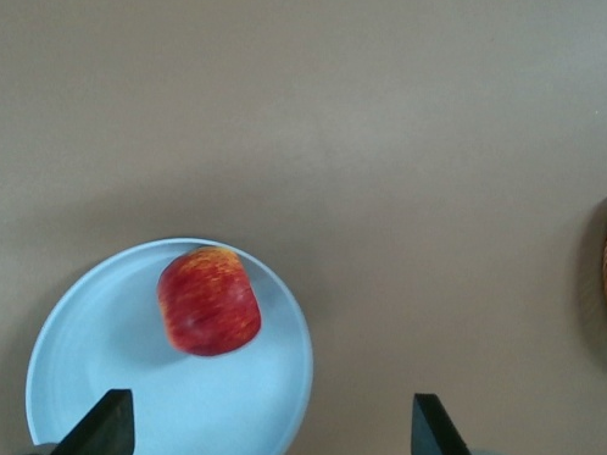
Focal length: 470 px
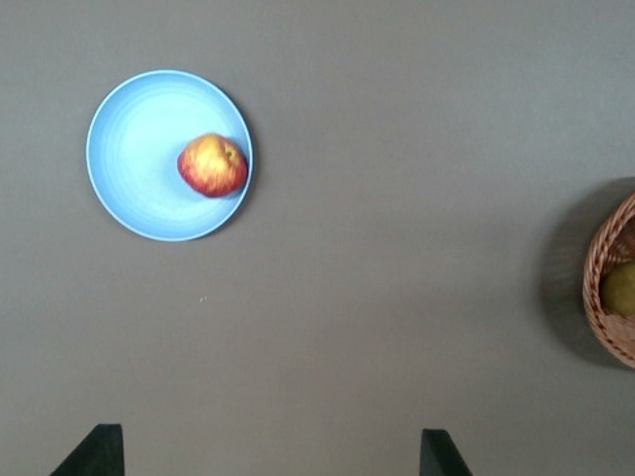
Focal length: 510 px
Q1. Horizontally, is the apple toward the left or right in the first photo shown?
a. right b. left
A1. b.

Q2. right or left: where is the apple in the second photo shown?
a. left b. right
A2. a.

